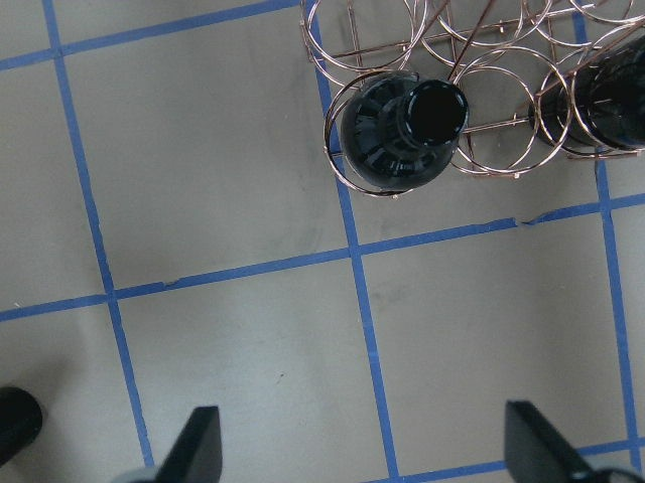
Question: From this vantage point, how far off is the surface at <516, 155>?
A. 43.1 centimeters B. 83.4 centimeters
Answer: A.

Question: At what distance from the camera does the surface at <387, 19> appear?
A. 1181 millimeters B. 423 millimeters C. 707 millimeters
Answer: B.

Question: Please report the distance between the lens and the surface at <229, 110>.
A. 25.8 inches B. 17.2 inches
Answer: B.

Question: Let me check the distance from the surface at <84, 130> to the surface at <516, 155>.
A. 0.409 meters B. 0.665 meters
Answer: A.

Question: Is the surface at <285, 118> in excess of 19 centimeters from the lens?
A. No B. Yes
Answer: B.

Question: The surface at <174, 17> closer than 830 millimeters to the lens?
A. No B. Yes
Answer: B.

